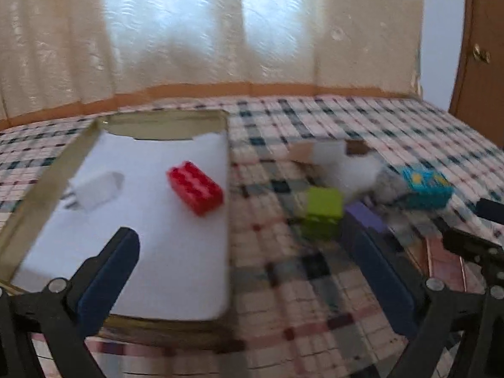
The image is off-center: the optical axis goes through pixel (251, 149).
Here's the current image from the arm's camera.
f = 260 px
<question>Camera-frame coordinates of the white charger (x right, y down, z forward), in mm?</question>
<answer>(-153, 38, 234)</answer>
